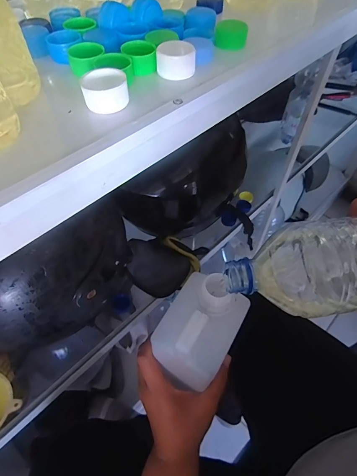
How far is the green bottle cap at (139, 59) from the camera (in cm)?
27.0
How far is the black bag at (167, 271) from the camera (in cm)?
55.6
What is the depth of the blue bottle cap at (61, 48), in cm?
27.9
